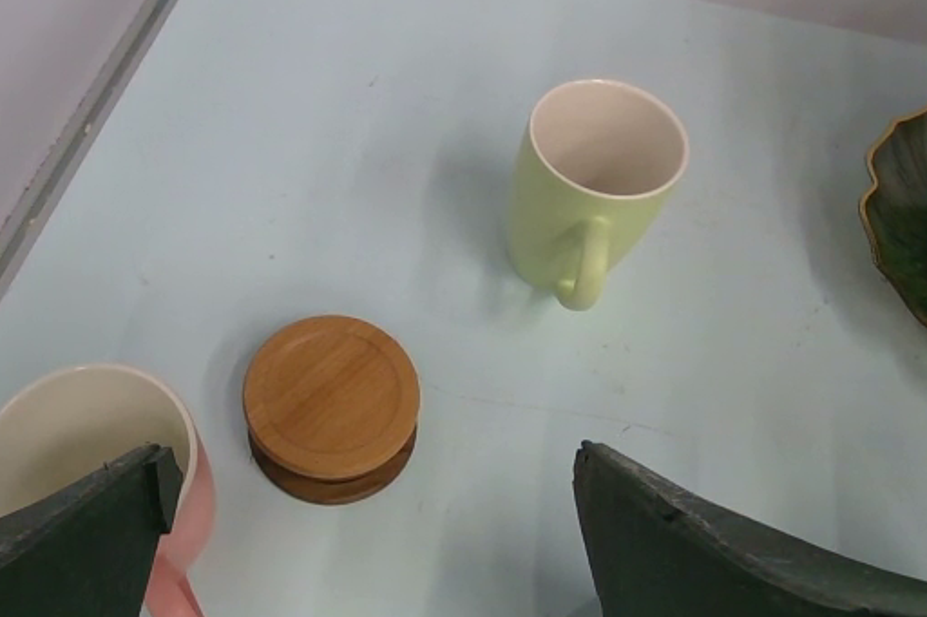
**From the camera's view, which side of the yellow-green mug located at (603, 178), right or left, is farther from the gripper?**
Right.

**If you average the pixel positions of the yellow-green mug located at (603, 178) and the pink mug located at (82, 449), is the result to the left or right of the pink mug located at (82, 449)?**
Right.

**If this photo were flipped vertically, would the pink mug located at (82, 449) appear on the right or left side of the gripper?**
Left.

